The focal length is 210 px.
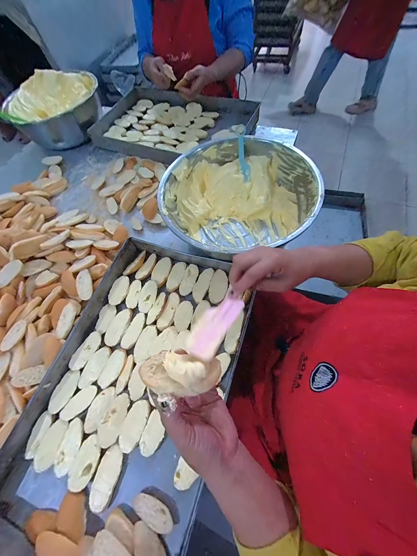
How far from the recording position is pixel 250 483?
245 mm

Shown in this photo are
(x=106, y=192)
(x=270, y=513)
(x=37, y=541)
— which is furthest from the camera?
(x=106, y=192)

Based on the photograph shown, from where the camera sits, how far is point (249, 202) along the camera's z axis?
61.5cm

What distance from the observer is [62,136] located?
2.815 feet

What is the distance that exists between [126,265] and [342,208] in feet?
3.794

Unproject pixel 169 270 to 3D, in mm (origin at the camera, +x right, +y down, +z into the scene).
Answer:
(-103, -21, 570)

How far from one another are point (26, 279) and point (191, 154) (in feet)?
1.856

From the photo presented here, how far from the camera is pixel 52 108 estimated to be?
0.849 metres

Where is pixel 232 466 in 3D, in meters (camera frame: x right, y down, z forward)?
(0.027, 0.208, 0.238)

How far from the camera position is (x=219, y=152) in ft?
2.047

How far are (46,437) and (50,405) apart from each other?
55 millimetres

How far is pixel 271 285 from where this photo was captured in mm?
302

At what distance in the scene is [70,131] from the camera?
856 mm

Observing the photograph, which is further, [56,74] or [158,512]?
[56,74]

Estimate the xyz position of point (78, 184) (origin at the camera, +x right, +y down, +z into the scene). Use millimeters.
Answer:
(-496, -361, 814)

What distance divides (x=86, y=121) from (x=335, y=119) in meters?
2.211

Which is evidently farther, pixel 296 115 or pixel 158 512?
pixel 296 115

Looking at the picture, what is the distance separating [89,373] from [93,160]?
2.624 ft

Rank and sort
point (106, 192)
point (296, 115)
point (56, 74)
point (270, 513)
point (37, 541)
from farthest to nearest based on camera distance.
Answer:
point (296, 115)
point (56, 74)
point (106, 192)
point (37, 541)
point (270, 513)

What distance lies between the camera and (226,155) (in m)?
0.628

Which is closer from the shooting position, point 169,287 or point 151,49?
point 169,287

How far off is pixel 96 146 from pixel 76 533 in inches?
43.98

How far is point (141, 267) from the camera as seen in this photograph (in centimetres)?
58.4
